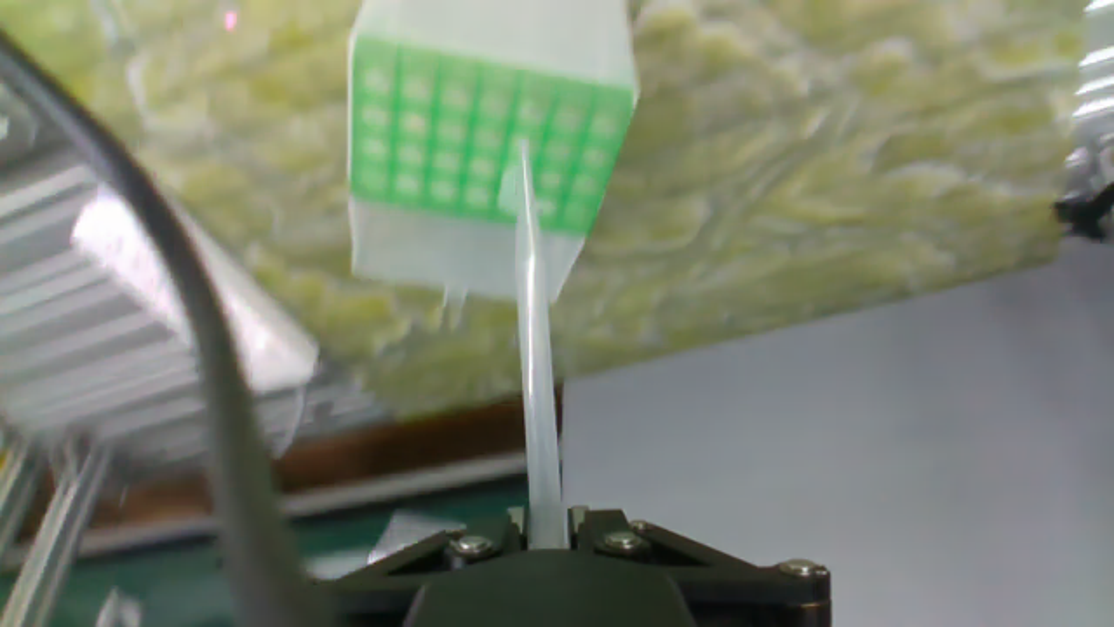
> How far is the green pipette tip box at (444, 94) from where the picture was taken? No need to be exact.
34 cm
